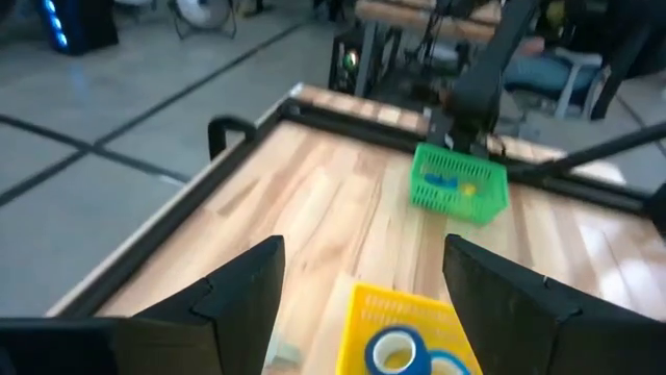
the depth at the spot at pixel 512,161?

Roughly 0.661 metres.

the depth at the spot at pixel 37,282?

Roughly 1.245 metres.

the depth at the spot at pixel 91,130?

Roughly 2.002 metres.

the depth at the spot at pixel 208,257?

Roughly 0.429 metres.

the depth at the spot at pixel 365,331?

Roughly 0.375 metres.

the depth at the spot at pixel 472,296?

Roughly 0.087 metres.

